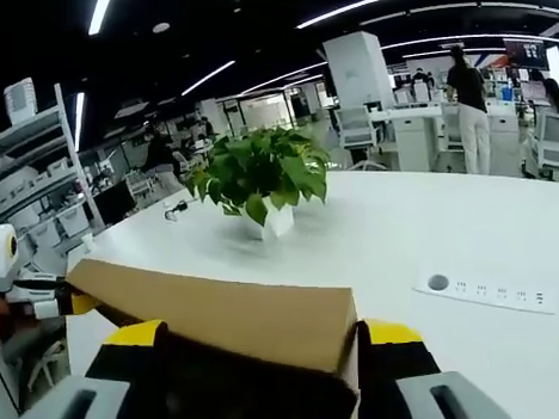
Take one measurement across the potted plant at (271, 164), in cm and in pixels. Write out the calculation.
Physical size ≈ 26.2 cm
Opposite edges: (238, 215), (294, 131)
Apparent size = √((294 − 238)² + (215 − 131)²) = 101 px
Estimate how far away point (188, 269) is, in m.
0.663
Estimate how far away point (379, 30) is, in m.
3.675
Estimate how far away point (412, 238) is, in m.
0.490
